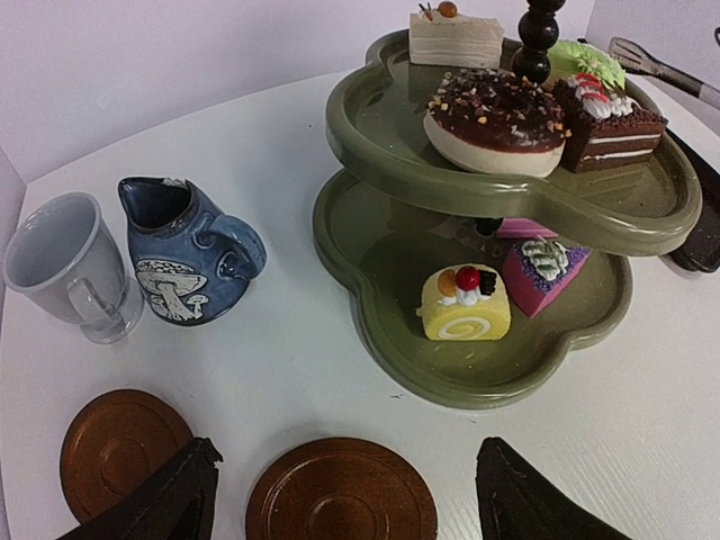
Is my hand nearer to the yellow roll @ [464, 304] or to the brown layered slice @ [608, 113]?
Nearer: the yellow roll

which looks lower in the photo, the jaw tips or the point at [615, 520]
In the photo, the point at [615, 520] appears lower than the jaw tips.

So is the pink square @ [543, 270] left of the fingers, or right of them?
Confirmed: right.

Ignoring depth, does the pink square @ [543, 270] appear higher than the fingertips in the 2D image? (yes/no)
Yes.

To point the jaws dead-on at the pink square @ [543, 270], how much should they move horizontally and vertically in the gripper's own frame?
It's 137 mm right and 23 mm down.

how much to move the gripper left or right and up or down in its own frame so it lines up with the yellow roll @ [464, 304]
Move 68 mm right and 29 mm down.

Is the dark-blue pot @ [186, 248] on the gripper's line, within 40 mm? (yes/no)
No

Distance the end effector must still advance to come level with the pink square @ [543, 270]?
Close to 161 mm.

